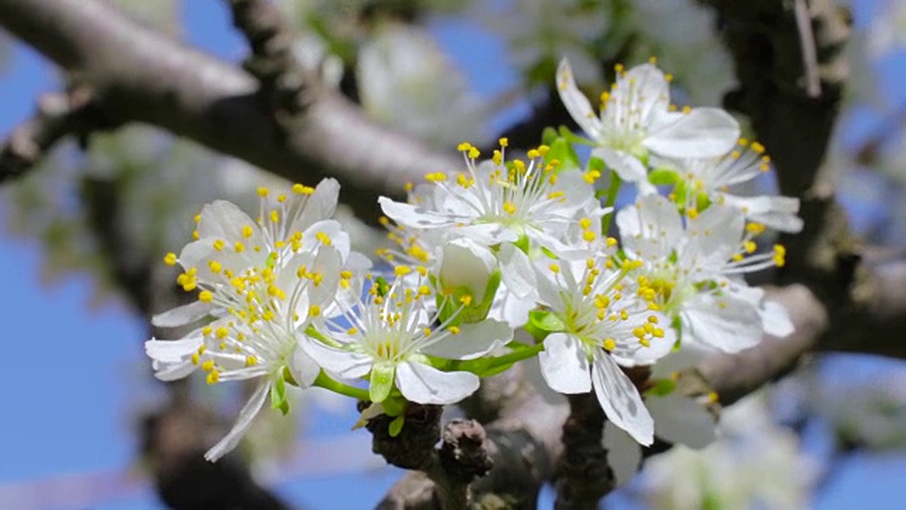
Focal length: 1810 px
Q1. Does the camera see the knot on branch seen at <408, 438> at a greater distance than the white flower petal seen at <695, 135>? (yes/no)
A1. No

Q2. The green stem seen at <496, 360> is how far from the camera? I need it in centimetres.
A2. Roughly 17.0cm

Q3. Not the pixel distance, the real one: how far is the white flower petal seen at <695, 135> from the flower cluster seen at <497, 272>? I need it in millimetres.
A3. Roughly 41mm

